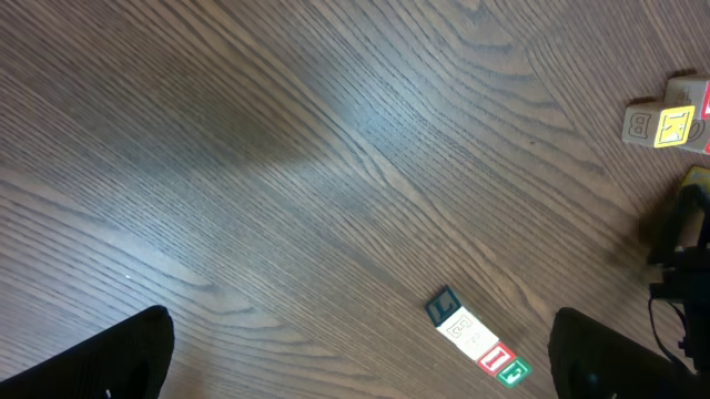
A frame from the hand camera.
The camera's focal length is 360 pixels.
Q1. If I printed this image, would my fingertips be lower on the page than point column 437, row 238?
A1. yes

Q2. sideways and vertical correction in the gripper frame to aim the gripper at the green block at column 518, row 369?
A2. 0.154 m right, 0.220 m down

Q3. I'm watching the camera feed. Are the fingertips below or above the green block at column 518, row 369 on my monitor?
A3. above

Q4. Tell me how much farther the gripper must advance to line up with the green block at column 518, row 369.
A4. about 0.163 m

